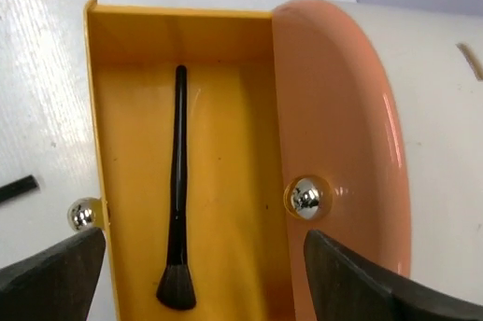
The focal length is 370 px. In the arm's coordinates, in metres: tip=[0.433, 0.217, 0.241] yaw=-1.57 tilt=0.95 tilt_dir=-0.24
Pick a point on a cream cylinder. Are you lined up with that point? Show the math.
Cream cylinder: at (433, 110)
Spot straight below the gripper: (155, 222)
Offset right in the picture ~ 0.090 m
Offset up in the picture ~ 0.053 m
Picture right, in the arm's axes = (cos(yaw), sin(yaw)) = (cos(-1.57), sin(-1.57)) = (0.001, -1.000)
Picture up, in the arm's axes = (-sin(yaw), cos(yaw)) = (1.000, 0.001)
Move = offset right * picture right + offset up * picture up = 0.090 * (0.001, -1.000) + 0.053 * (1.000, 0.001) = (0.053, -0.090) m
New position = tip + move = (0.433, 0.217) + (0.053, -0.090) = (0.486, 0.127) m
Length of the move = sqrt(0.053**2 + (-0.090)**2) = 0.104 m
Lined up (within 0.02 m)? 0.104 >= 0.02, so no
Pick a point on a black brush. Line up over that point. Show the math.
Black brush: at (177, 202)
Spot straight below the gripper: (155, 222)
Offset right in the picture ~ 0.014 m
Offset up in the picture ~ 0.014 m
Picture right, in the arm's axes = (cos(yaw), sin(yaw)) = (cos(-1.57), sin(-1.57)) = (0.001, -1.000)
Picture up, in the arm's axes = (-sin(yaw), cos(yaw)) = (1.000, 0.001)
Move = offset right * picture right + offset up * picture up = 0.014 * (0.001, -1.000) + 0.014 * (1.000, 0.001) = (0.014, -0.014) m
New position = tip + move = (0.433, 0.217) + (0.014, -0.014) = (0.447, 0.203) m
Length of the move = sqrt(0.014**2 + (-0.014)**2) = 0.01980 m
Lined up before moving (within 0.02 m)? 0.01980 < 0.02, so yes
